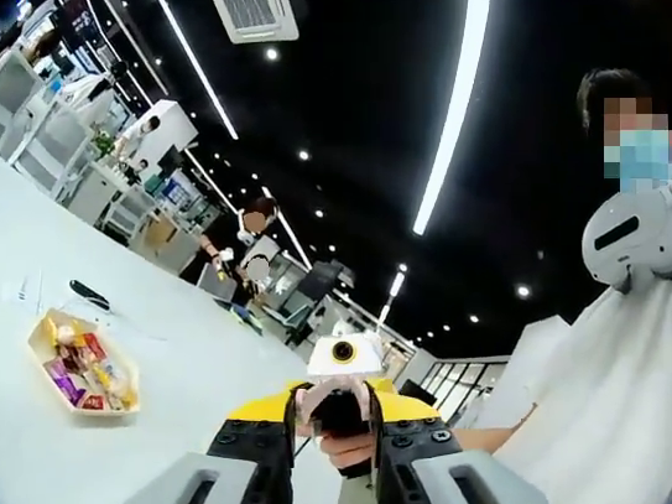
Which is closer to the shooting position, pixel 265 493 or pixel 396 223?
pixel 265 493

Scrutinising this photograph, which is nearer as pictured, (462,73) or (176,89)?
(462,73)

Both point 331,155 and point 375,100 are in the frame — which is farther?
point 331,155

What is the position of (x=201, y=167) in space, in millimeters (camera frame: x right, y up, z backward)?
(-3013, 1955, -5143)

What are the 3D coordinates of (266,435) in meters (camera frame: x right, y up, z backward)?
(-0.022, -0.059, -0.068)

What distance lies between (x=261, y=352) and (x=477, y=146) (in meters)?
2.264

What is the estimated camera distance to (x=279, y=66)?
2474mm

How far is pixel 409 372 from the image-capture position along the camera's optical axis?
5461 mm

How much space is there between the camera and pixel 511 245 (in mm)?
2450

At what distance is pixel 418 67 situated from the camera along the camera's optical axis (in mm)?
1653

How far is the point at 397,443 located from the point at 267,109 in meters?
3.983

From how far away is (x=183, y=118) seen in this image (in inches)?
168.56

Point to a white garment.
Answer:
[620, 409]

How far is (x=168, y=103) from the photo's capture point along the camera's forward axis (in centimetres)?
400.7

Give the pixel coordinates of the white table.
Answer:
(1, 446)

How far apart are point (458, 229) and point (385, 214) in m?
1.115

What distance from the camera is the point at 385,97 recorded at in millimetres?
2141

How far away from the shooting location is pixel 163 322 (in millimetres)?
644

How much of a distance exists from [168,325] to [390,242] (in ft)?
12.117
